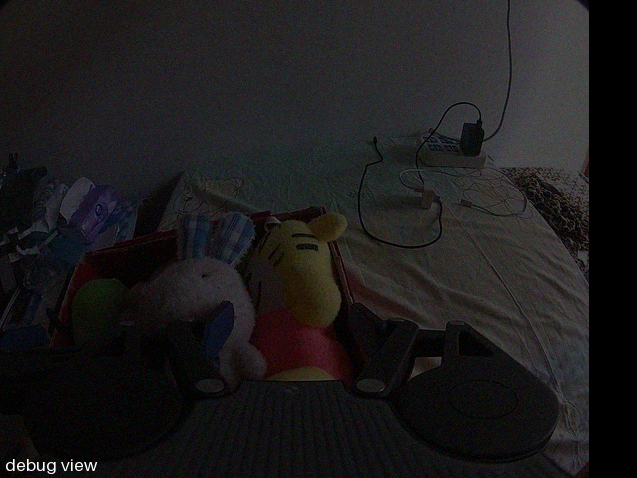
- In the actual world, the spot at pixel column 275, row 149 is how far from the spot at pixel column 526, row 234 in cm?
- Approximately 58.0cm
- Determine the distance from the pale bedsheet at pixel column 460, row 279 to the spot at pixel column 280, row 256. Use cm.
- Approximately 27.6cm
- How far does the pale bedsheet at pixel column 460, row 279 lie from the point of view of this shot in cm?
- Approximately 32.9cm
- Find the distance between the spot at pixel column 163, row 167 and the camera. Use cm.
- Approximately 64.2cm
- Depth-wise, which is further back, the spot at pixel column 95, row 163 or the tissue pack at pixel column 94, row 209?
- The spot at pixel column 95, row 163
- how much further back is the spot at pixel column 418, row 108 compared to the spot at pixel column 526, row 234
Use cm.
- Approximately 22.7cm
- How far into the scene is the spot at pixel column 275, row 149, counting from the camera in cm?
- Approximately 64.6cm
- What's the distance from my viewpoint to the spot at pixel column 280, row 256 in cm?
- Approximately 20.4cm
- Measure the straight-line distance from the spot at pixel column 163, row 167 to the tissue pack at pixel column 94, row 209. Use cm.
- Approximately 21.5cm
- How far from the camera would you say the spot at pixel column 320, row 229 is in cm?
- Approximately 21.9cm
